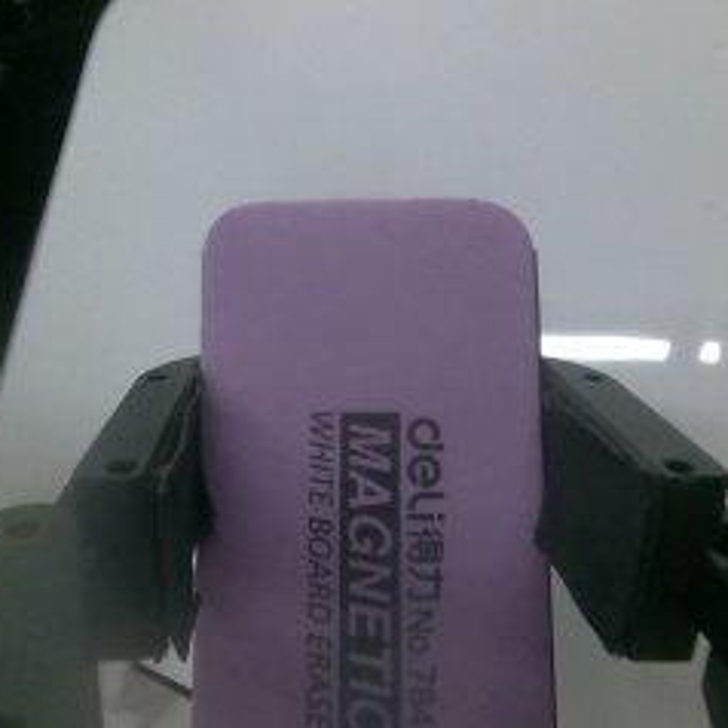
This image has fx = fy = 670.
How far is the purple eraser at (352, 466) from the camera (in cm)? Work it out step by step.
Actual size ≈ 4.3 cm
Edge pixels: (206, 466), (539, 466)
Apparent size = 539 − 206 = 333 px
Distance from the camera = focal length × actual size ÷ apparent size = 670 × 4.3 ÷ 333 = 8.7 cm
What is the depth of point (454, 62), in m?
0.208
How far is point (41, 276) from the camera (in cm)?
30.9
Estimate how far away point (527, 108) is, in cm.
19.1
